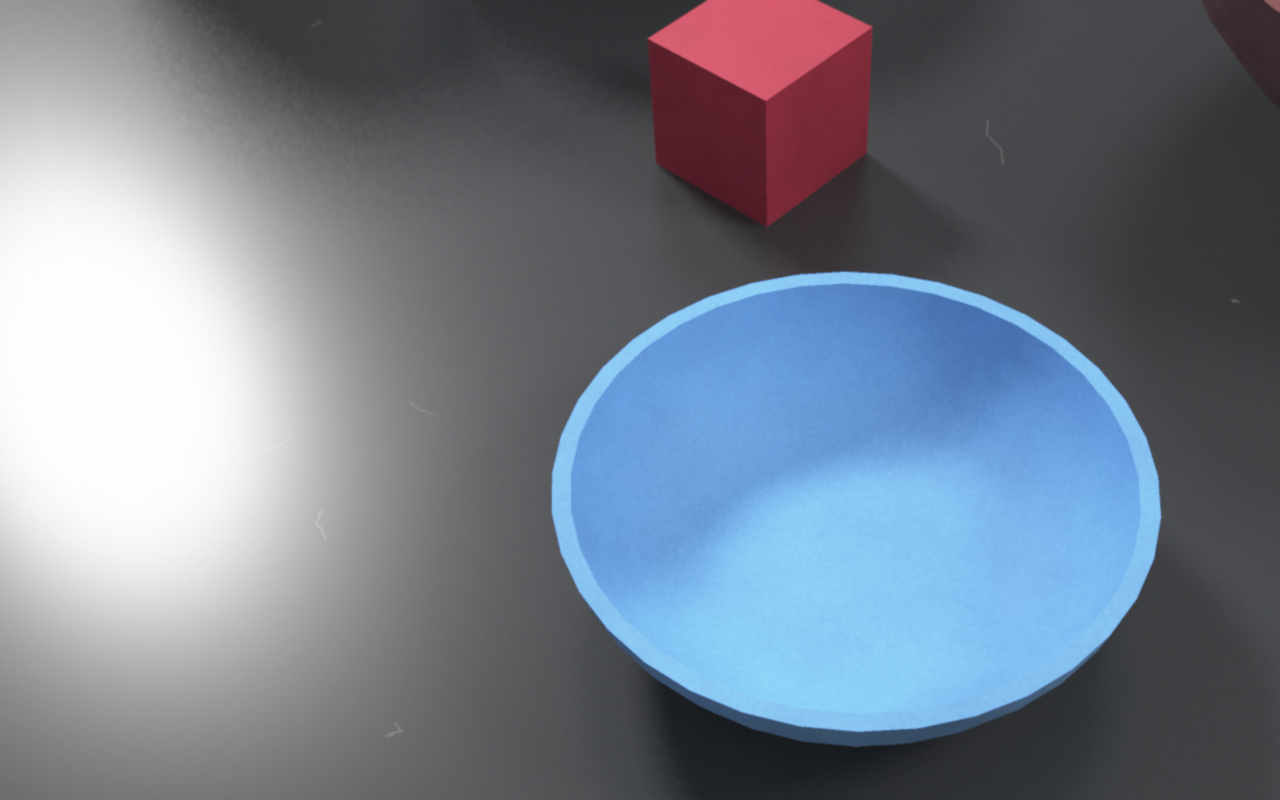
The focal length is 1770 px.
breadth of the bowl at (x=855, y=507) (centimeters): 9.5
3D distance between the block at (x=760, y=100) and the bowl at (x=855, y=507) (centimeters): 8.6
